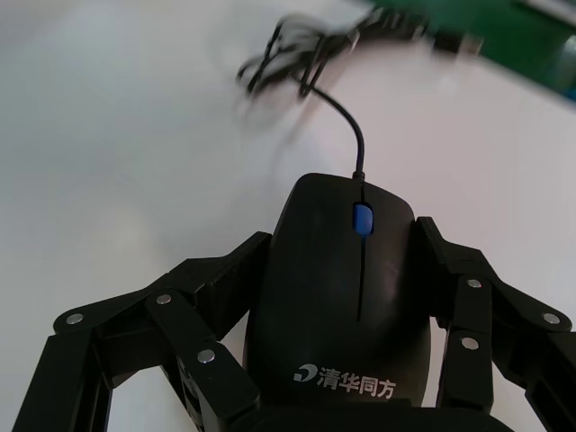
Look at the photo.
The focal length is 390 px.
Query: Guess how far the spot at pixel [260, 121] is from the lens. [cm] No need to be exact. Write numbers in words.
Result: twenty-eight centimetres
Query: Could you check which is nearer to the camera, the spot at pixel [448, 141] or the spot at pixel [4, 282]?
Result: the spot at pixel [4, 282]
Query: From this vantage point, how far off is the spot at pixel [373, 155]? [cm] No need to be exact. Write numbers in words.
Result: twenty-seven centimetres
